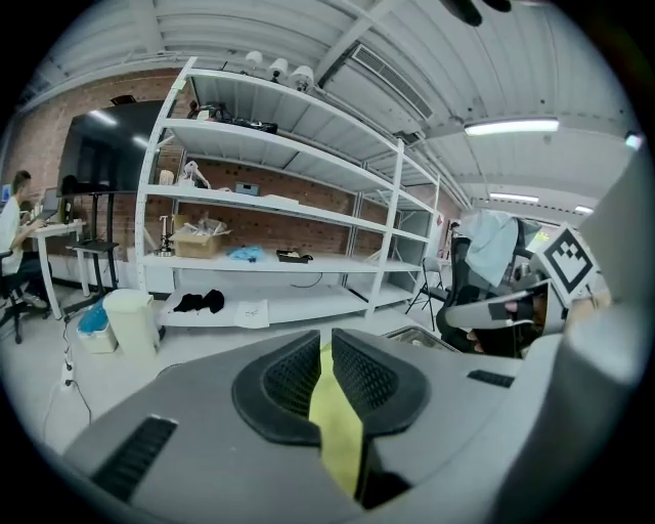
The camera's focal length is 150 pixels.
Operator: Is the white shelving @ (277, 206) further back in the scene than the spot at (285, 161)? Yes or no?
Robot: no
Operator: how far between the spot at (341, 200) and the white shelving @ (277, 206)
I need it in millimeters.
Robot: about 1141 mm
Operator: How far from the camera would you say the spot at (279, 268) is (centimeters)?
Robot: about 104.0 cm
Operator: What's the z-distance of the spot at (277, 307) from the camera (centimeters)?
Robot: about 125.0 cm
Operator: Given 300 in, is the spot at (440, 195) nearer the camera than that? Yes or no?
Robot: yes
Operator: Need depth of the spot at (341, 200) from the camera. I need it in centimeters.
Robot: about 187.5 cm
